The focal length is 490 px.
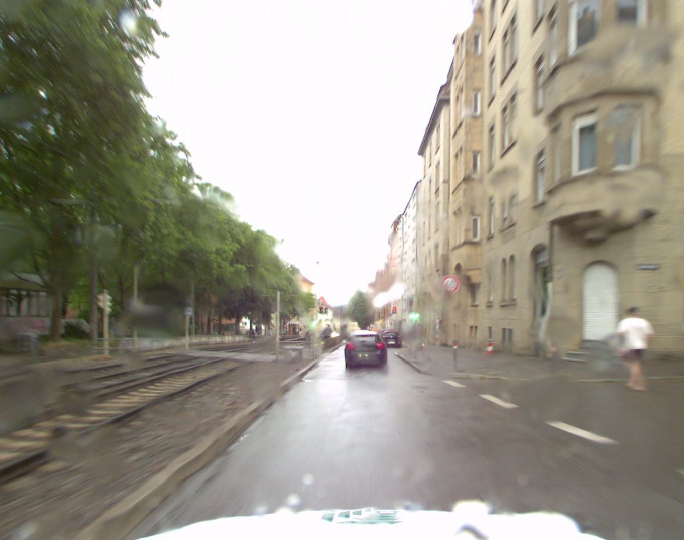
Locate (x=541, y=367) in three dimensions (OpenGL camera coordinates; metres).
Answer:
(5.88, -2.84, -13.98)

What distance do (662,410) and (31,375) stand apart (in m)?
17.6

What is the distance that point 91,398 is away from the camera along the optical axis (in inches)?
454

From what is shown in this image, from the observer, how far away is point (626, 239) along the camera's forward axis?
14124mm

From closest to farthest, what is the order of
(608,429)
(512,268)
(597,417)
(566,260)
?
(608,429) → (597,417) → (566,260) → (512,268)

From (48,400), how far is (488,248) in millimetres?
20349

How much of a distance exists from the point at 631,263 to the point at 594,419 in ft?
27.2

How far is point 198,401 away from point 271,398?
1903 millimetres

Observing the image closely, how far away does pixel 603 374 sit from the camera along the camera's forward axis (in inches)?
465

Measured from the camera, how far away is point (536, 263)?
18.8 meters

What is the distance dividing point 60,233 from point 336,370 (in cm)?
1981

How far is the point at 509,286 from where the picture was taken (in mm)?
21206

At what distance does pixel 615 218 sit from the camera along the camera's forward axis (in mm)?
13777

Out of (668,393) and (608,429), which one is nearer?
(608,429)

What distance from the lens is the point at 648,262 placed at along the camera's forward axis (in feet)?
45.3

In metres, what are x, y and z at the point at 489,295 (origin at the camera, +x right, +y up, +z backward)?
(7.48, -1.34, -24.58)

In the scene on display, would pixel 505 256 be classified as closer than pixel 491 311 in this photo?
Yes

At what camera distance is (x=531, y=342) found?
1818 cm

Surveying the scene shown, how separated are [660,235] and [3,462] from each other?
15.8 metres

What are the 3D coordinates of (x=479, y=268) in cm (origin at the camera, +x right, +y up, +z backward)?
(742, 1, -2619)

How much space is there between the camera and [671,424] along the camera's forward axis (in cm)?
671

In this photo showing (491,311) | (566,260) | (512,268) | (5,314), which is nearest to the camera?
(566,260)

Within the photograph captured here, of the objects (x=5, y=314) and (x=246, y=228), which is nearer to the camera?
(x=5, y=314)
